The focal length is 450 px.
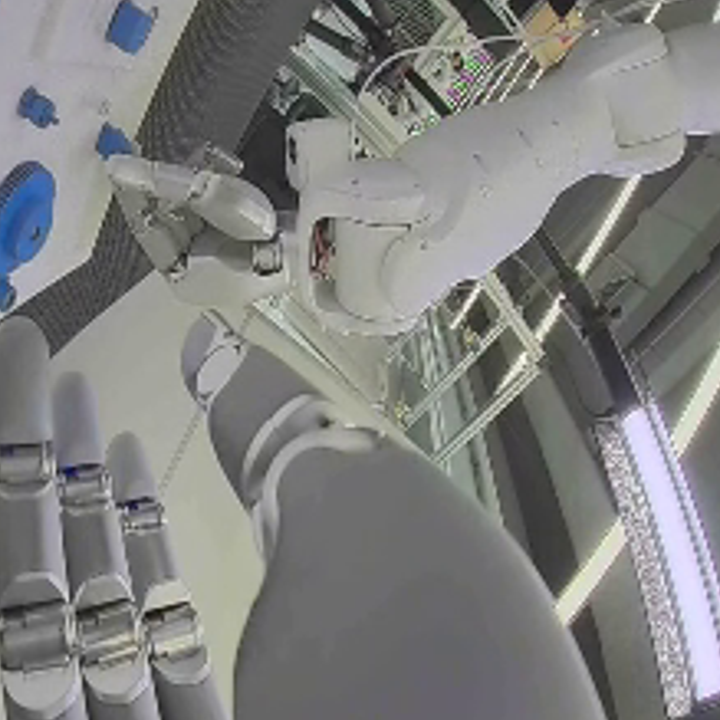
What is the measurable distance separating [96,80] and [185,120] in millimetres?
219

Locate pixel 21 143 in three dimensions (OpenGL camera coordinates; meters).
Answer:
(-0.181, 0.116, -0.204)

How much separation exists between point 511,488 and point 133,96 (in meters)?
2.961

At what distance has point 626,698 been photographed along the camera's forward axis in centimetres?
193.3

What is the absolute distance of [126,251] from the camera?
510 millimetres

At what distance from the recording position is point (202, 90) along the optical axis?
0.448m

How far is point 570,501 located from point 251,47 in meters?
2.854

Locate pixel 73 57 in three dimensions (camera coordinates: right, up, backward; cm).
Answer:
(-14.5, 14.9, -20.4)

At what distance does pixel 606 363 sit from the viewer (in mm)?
725

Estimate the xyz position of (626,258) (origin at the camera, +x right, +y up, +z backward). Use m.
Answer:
(2.221, 0.790, -3.530)

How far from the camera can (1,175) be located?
200mm

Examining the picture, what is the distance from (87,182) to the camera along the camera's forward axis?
31.2cm

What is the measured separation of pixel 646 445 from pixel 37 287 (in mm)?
793

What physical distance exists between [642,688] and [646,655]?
139 mm

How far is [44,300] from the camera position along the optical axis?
1.139ft

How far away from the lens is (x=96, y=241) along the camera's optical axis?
1.321ft

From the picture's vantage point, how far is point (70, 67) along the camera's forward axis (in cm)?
21.4
